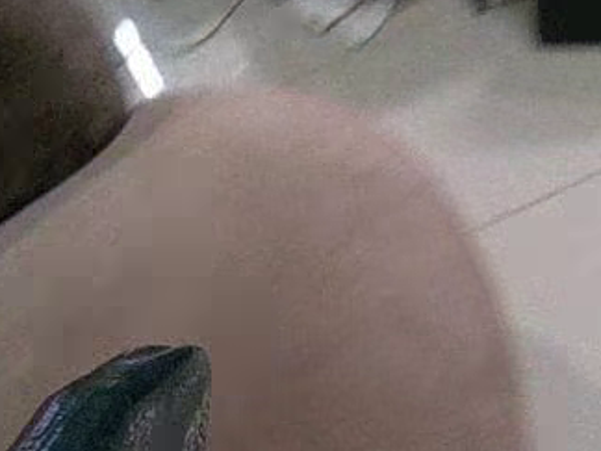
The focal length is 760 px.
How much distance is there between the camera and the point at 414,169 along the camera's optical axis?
62.9cm

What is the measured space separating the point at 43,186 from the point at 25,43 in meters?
0.13

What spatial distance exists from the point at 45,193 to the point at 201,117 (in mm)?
177

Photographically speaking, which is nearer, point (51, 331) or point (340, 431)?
point (340, 431)

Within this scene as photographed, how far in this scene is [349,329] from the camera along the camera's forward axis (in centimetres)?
48.3

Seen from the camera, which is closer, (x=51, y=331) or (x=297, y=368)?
(x=297, y=368)

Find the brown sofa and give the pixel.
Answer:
[223, 399]

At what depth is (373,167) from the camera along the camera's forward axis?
2.037 feet

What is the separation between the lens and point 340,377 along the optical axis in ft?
1.50

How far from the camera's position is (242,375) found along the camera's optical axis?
472mm

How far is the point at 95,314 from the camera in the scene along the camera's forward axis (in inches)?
22.10

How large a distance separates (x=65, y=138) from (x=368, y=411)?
46.6cm

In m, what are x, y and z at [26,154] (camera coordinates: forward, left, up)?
(0.759, 0.253, 0.063)

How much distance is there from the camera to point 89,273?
0.60 m

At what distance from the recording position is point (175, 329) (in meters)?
0.52

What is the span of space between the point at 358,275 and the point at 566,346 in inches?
17.38

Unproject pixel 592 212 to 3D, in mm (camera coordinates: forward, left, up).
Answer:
(981, -390, 18)

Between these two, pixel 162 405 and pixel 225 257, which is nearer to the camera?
pixel 162 405
